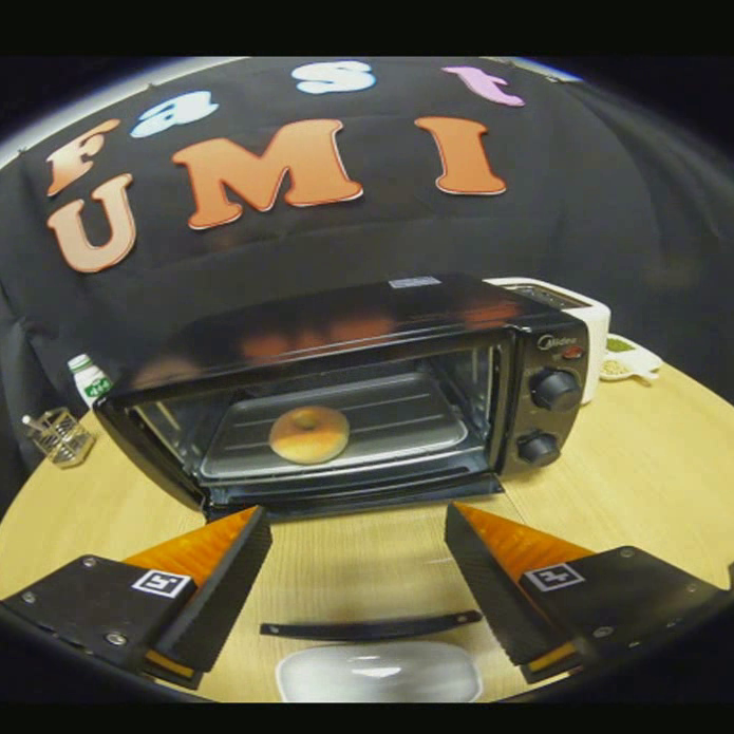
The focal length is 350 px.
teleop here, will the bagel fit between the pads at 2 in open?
No
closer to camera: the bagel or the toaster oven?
The bagel, by the look of it.
